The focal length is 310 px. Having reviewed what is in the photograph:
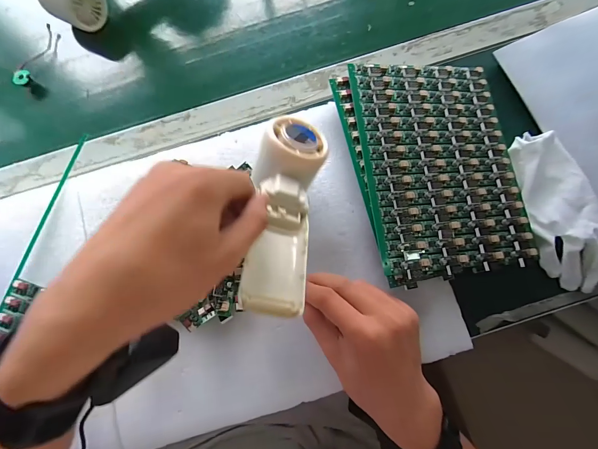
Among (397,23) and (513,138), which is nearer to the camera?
(513,138)

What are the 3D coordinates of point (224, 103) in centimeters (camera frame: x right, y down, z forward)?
(-9.1, -14.7, 37.2)

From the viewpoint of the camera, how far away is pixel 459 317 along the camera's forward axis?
0.950ft

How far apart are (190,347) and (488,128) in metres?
0.368

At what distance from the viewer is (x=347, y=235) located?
0.304 meters

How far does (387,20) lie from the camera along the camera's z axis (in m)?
0.385

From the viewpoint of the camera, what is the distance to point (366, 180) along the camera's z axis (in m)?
0.292

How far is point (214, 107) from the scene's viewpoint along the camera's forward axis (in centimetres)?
37.2

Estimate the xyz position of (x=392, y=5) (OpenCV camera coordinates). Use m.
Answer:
(0.118, -0.278, 0.390)

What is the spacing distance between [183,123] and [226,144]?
79 mm

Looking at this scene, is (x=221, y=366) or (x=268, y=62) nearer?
(x=221, y=366)

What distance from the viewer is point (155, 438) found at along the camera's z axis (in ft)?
0.928

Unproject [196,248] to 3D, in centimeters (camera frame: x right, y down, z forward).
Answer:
(-5.2, 1.2, 15.6)

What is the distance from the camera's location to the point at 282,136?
0.245 meters

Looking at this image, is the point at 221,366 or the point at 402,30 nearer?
the point at 221,366

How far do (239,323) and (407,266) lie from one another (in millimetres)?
161

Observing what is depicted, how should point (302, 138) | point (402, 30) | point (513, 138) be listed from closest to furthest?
point (302, 138) → point (513, 138) → point (402, 30)

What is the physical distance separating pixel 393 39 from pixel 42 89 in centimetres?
44.6

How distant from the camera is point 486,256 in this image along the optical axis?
0.285m

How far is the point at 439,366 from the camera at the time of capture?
1.239 feet

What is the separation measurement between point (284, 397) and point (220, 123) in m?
0.301

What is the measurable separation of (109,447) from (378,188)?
343 millimetres

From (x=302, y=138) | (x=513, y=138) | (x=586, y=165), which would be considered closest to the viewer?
(x=302, y=138)
